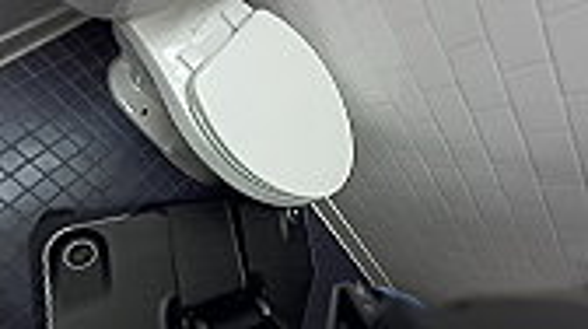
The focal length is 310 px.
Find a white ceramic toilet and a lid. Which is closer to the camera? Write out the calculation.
White ceramic toilet: at (222, 89), depth ~ 59.8 cm
Lid: at (264, 92), depth ~ 66.1 cm
Depths: 59.8 < 66.1
Closer: white ceramic toilet
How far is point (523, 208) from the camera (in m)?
0.779
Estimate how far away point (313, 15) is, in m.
0.737
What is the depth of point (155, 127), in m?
0.957
